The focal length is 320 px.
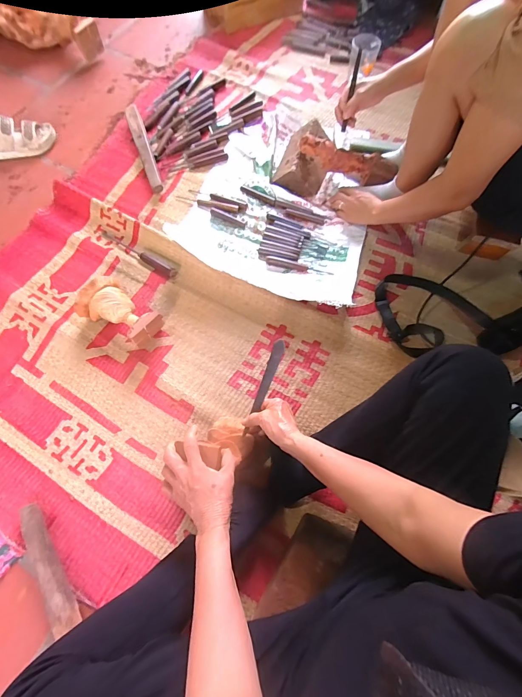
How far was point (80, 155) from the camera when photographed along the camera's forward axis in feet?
3.052

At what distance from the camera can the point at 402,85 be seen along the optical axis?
0.742m

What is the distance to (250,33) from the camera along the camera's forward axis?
3.641 ft

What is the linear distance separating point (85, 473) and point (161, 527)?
191 mm

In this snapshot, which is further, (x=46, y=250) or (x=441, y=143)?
(x=46, y=250)

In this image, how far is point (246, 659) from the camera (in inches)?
13.77

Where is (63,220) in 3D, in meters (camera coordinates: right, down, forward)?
(-0.523, -0.338, 0.848)

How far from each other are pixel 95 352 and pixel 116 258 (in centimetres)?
24.9

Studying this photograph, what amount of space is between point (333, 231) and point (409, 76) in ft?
1.176

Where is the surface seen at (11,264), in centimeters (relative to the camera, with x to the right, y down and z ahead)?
(-63.0, -21.1, 81.0)

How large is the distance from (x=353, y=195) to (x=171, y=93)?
672 mm

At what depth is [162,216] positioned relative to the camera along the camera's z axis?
0.867 metres

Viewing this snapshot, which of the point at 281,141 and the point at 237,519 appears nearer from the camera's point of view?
the point at 237,519

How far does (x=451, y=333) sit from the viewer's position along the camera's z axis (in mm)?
747

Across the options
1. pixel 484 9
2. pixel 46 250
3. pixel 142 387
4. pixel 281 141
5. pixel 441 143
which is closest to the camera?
pixel 484 9

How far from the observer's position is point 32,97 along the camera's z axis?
3.331ft

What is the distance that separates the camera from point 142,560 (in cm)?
60.2

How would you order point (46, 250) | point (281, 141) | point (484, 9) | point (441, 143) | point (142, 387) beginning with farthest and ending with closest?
point (281, 141)
point (46, 250)
point (142, 387)
point (441, 143)
point (484, 9)

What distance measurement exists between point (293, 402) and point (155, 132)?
87.8 centimetres

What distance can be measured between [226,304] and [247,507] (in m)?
0.458

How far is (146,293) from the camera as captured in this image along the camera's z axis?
0.798 meters

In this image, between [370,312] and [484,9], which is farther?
[370,312]

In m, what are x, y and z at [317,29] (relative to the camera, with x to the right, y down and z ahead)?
(0.190, -1.075, 1.079)
